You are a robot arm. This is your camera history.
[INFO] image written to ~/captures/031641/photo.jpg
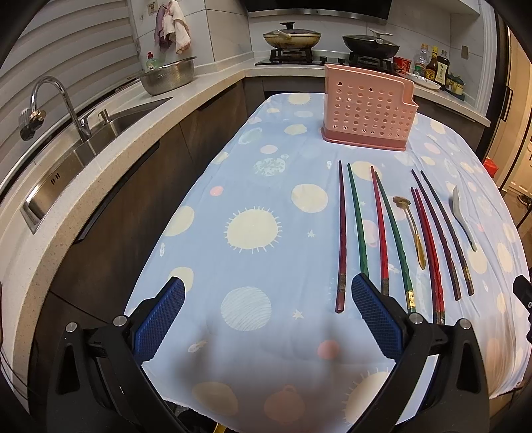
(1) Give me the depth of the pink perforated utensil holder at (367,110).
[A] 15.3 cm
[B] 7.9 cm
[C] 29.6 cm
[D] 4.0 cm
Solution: C
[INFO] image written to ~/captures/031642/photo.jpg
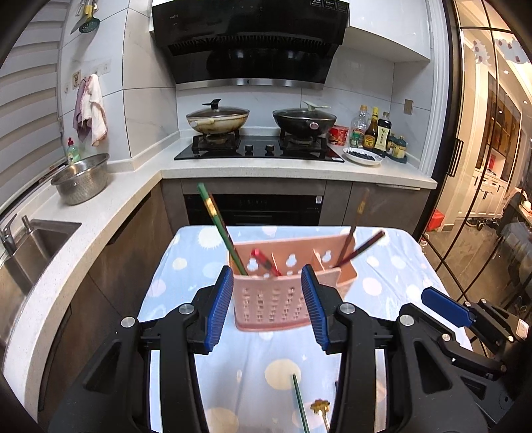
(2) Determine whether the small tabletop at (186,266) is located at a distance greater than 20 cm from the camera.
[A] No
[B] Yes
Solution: B
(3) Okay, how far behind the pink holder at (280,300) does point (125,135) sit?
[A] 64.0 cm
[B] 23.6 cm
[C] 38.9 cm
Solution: C
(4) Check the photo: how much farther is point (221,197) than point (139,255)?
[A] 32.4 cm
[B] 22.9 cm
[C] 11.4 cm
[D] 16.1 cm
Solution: B
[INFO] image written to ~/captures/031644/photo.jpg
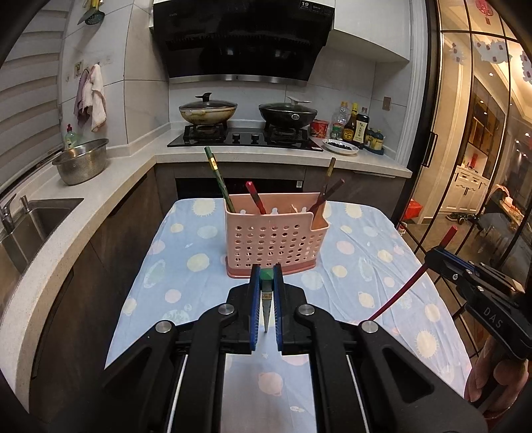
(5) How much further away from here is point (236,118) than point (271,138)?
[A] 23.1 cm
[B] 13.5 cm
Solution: A
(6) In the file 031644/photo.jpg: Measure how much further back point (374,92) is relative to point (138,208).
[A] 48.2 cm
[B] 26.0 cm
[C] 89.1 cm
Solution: A
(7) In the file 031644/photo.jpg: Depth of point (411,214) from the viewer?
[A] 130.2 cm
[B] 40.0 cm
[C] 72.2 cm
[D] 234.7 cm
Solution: A
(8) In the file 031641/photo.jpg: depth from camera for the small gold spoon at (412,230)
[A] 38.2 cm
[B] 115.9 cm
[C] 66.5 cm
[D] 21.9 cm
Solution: D
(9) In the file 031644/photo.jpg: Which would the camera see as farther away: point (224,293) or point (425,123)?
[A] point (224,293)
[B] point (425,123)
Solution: B
